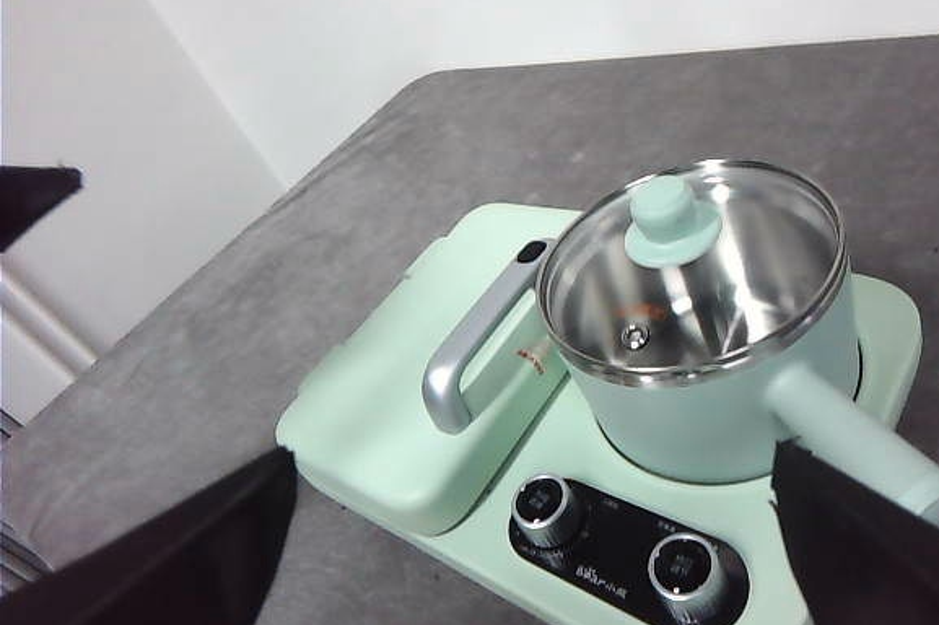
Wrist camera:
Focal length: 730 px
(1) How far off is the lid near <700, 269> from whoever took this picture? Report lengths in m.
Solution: around 0.370 m
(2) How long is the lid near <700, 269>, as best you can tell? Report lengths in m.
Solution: around 0.155 m
